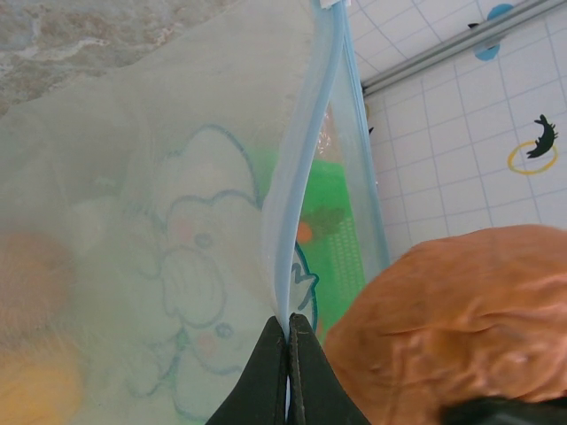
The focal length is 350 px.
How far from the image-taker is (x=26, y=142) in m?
0.296

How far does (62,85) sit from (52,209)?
0.392 feet

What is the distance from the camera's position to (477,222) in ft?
2.388

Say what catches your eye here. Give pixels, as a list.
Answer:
- zip-top bag [178, 177]

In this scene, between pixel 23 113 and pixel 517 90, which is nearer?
pixel 23 113

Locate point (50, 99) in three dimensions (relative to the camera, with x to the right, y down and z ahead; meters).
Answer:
(-0.213, -0.105, 0.315)

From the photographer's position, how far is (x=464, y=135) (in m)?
0.761

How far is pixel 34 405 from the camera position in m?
0.251

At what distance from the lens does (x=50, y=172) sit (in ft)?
1.006

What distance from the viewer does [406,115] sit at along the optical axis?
2.808ft

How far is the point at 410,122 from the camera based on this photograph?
84.5 centimetres

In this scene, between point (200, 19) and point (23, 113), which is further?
point (200, 19)

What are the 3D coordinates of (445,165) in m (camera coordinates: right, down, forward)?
(0.368, -0.111, 0.782)

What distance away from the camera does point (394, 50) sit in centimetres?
79.5

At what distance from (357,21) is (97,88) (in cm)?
55.4

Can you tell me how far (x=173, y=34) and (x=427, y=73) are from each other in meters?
0.635

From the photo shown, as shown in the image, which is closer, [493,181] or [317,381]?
[317,381]

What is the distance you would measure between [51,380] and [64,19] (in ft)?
1.081
